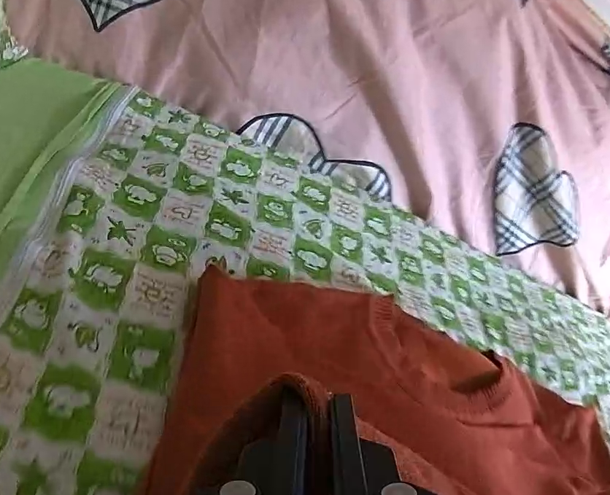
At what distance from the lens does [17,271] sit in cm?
24.5

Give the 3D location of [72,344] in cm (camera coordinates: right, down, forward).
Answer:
(-13.5, 5.3, 23.2)

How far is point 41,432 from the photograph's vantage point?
183 millimetres

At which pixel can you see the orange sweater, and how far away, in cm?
(480, 442), 32.6 cm

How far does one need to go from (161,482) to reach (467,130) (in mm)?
489

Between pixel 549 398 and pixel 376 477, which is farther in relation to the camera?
pixel 549 398

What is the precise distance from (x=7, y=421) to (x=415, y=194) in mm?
497

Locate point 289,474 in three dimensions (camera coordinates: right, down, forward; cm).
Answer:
(-0.3, 4.4, 8.0)

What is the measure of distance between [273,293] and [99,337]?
5.35 inches

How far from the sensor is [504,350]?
46.6 centimetres

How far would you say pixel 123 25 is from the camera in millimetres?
419

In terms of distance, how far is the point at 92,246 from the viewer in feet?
0.945

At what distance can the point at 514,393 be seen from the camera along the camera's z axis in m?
0.394

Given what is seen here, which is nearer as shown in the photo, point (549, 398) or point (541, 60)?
point (549, 398)

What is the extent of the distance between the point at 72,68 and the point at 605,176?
748mm

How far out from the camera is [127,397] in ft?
0.745

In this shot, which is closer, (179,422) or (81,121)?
(179,422)

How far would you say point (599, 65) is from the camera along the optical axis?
56.9cm
